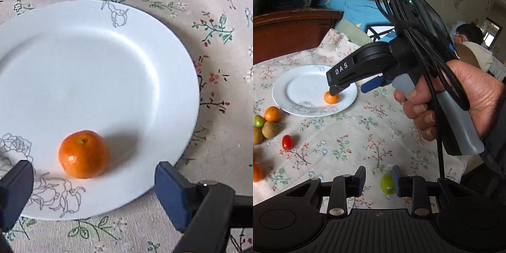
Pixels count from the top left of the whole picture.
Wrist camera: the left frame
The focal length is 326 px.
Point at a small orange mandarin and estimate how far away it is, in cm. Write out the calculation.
Pixel: (84, 154)
Endpoints: (56, 159), (109, 151)
Span in the image = sqrt((109 - 56)^2 + (159 - 151)^2) = 54 px
Physical span ≈ 3.5 cm
Distance from the camera = focal length * physical span / span in the image = 326 * 3.5 / 54 = 21.1 cm
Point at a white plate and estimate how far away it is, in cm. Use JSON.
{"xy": [71, 42], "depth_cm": 29.0}
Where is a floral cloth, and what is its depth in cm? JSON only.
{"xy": [250, 78], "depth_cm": 24.5}
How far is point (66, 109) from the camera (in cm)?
25.2
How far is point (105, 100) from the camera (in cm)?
25.1
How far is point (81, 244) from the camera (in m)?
0.193
